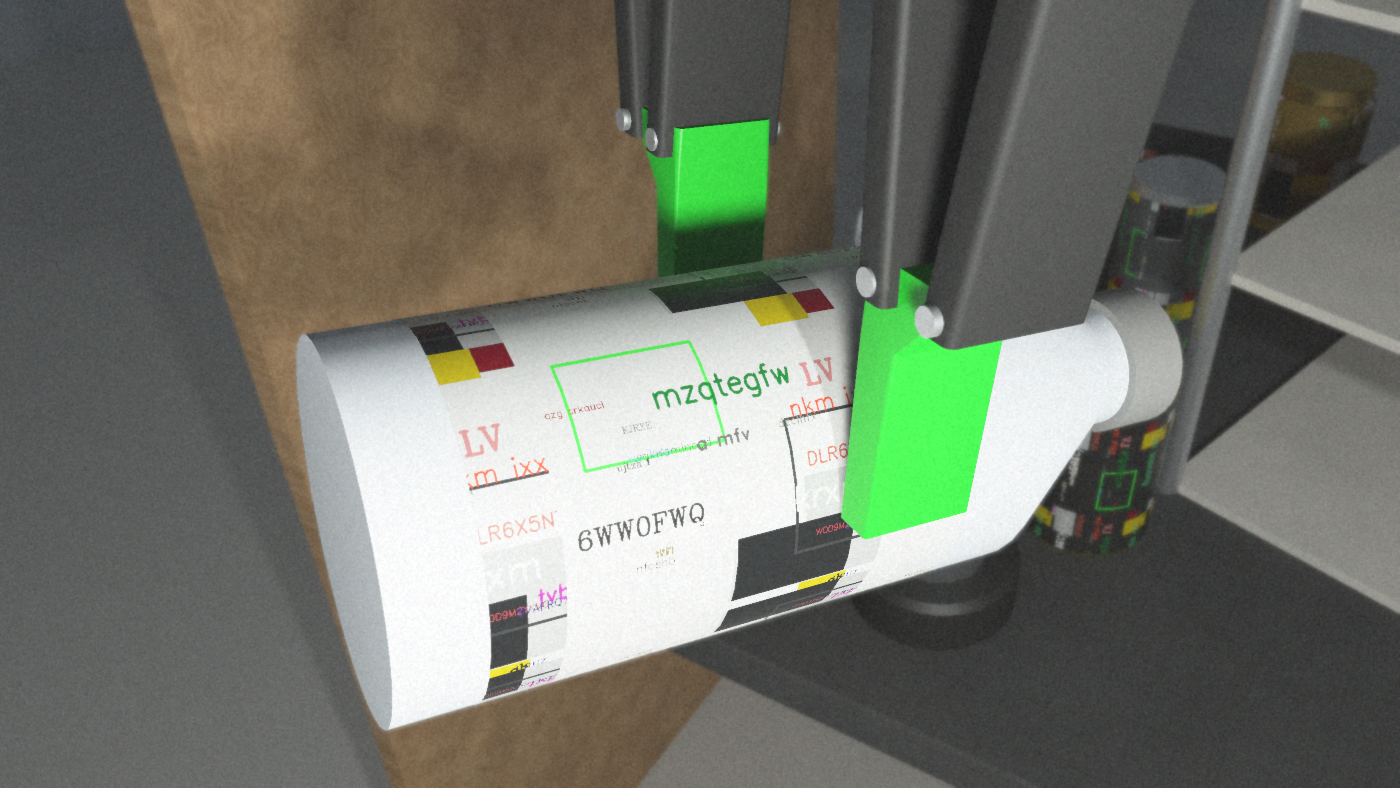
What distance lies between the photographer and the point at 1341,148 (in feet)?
2.98

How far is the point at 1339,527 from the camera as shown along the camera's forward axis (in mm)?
701

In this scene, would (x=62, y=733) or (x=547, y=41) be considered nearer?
(x=547, y=41)

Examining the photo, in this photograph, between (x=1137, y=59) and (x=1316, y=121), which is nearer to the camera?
(x=1137, y=59)

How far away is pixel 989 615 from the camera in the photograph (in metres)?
0.64

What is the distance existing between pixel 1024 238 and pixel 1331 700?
1.834 ft

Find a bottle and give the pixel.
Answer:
(649,467)

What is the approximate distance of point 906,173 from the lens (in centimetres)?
17.1

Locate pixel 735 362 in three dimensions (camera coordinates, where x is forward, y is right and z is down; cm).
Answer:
(20.1, 0.6, -0.5)

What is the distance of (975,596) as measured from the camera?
63.5cm

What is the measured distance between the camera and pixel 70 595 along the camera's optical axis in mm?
1716

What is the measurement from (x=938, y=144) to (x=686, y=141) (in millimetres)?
77

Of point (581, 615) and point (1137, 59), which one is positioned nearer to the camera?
point (1137, 59)

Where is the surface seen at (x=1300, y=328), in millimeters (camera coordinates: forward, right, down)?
(866, 424, -46)

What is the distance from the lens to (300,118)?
2.364ft

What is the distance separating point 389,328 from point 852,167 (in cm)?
248.8

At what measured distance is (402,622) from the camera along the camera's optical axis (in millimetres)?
176

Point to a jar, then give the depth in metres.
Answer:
(1313, 135), 0.903 metres

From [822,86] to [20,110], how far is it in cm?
258.0
